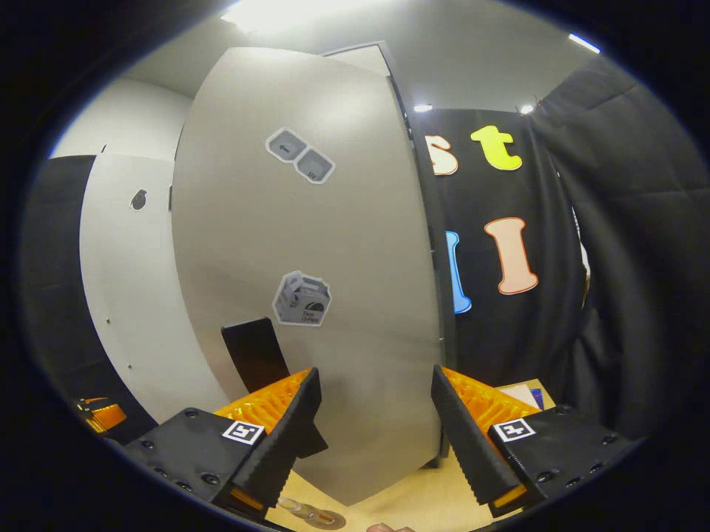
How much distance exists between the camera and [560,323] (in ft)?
2.128

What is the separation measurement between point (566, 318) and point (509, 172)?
0.711 meters

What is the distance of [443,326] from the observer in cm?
27.3

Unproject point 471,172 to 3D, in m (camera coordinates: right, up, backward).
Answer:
(0.434, 0.409, -0.755)

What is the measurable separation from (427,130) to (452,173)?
0.832 ft

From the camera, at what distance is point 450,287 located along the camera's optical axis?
26.5cm

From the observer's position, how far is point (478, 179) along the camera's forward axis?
74.9 cm

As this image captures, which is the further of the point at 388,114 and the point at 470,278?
the point at 470,278

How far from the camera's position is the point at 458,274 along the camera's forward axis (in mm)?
753

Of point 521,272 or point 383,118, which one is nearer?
point 383,118

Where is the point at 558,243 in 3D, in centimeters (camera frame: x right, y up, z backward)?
(77.8, 10.7, -65.7)

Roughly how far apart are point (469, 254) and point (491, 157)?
47.9 centimetres

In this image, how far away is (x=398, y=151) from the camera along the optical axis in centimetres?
24.8

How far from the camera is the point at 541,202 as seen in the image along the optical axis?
686 millimetres

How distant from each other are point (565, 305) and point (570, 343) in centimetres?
21.0

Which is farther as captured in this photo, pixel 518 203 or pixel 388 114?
pixel 518 203

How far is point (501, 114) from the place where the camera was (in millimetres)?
724

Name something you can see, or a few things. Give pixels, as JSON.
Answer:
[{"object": "round disc", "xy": [313, 516]}]
